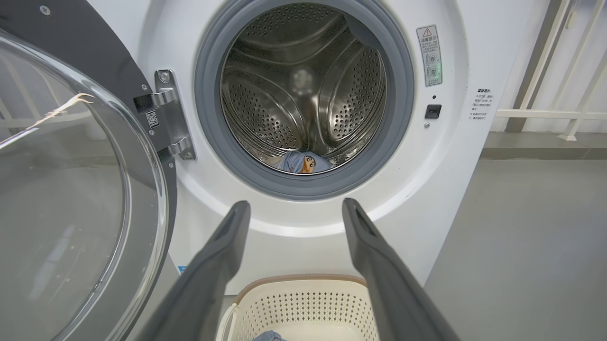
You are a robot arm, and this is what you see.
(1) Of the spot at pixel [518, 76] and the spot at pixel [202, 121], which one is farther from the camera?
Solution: The spot at pixel [518, 76]
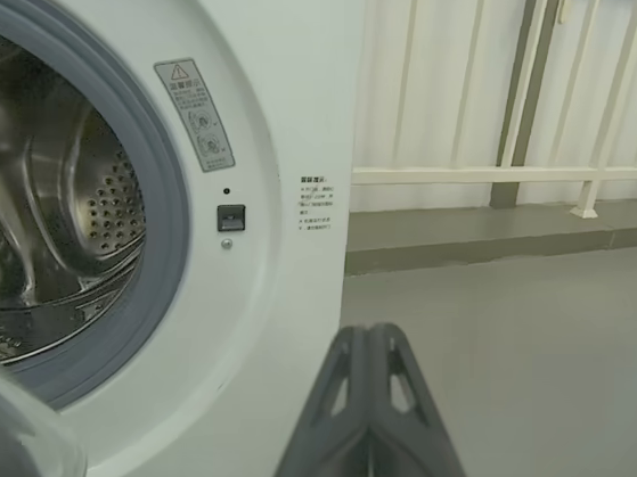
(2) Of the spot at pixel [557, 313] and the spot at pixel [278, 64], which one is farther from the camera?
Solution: The spot at pixel [557, 313]
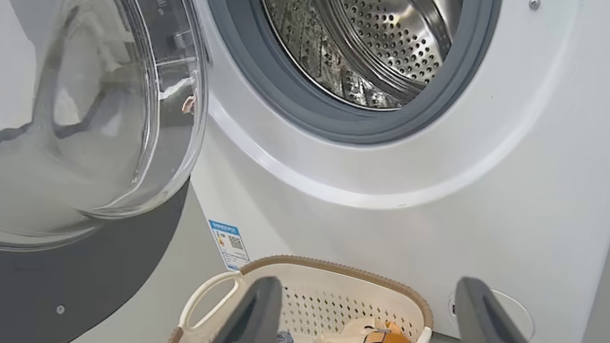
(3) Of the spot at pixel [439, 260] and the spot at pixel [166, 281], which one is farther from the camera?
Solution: The spot at pixel [166, 281]
